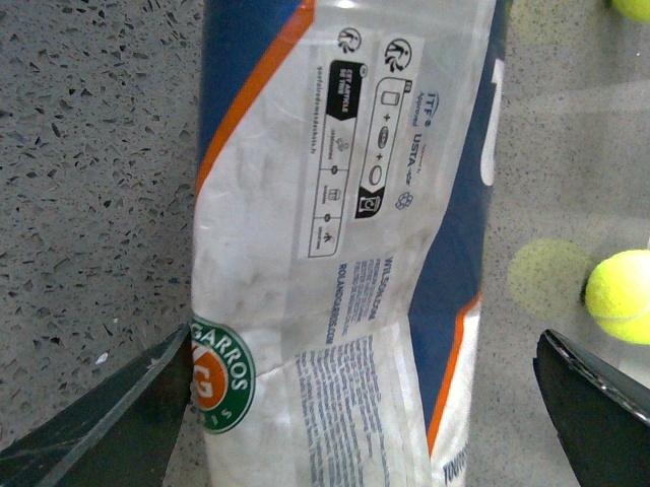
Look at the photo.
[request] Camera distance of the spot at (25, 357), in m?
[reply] The spot at (25, 357) sits about 0.102 metres away.
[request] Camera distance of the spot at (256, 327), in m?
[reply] The spot at (256, 327) sits about 0.085 metres away.
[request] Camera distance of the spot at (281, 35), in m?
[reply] The spot at (281, 35) sits about 0.069 metres away.
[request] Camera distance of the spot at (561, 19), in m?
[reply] The spot at (561, 19) sits about 0.233 metres away.
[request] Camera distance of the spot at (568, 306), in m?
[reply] The spot at (568, 306) sits about 0.297 metres away.
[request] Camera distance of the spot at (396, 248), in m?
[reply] The spot at (396, 248) sits about 0.097 metres away.
